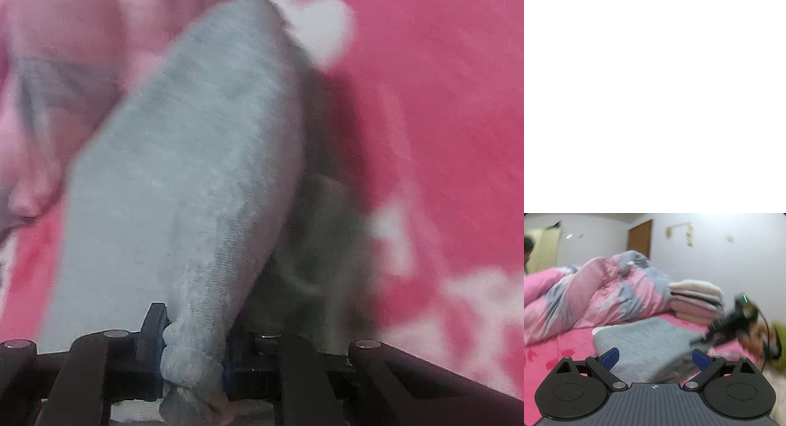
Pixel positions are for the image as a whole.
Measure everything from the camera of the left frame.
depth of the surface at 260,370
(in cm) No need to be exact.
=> 9 centimeters
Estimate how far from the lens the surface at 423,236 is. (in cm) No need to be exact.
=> 18 centimeters
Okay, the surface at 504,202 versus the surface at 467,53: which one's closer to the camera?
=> the surface at 504,202
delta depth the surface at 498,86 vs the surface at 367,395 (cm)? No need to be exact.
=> 11 centimeters
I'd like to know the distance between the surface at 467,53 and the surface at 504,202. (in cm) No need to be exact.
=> 9 centimeters
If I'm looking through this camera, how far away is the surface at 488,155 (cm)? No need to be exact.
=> 17 centimeters
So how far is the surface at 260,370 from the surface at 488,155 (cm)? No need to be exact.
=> 14 centimeters
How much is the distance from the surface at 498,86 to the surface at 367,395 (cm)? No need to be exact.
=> 17 centimeters
